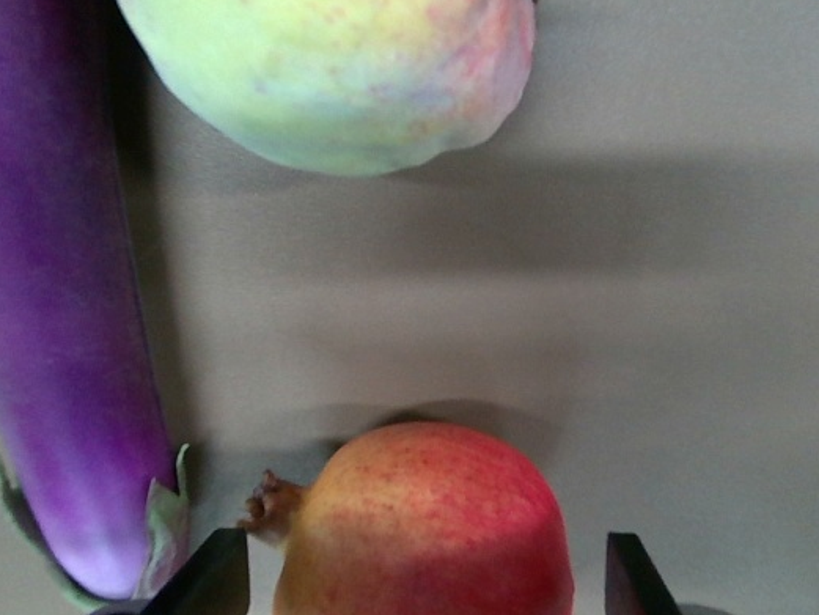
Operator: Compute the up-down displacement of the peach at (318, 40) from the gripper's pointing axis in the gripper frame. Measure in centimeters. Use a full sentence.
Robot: In the gripper frame, the vertical correction needed to align with the peach at (318, 40) is 10.8 centimetres up.
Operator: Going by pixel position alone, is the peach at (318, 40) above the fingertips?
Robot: Yes.
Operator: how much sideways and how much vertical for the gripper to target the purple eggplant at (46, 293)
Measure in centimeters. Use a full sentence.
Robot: The lateral and vertical move bringing the gripper in line with the purple eggplant at (46, 293) is 8.1 centimetres left and 7.0 centimetres up.
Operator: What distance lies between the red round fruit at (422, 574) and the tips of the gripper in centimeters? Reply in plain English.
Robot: Distance from the fingertips to the red round fruit at (422, 574): 3.6 centimetres.
